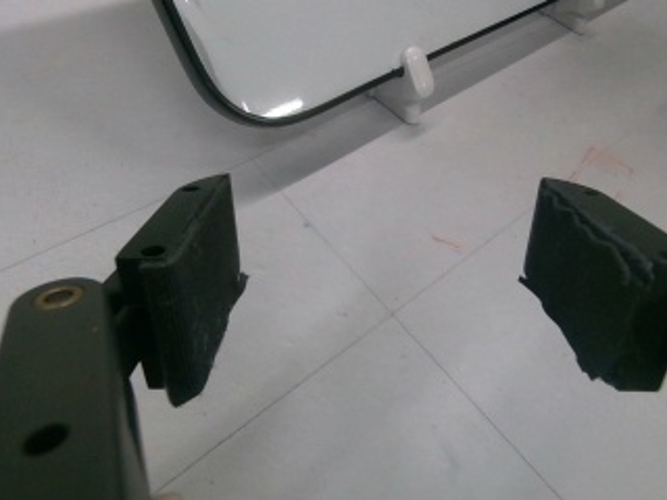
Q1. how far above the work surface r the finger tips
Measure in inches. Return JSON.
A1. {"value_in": 2.4}

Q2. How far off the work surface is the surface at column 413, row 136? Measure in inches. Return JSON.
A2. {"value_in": 0.0}

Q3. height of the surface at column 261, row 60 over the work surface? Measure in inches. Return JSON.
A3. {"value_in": 1.8}

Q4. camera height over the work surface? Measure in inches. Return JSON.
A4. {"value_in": 5.7}

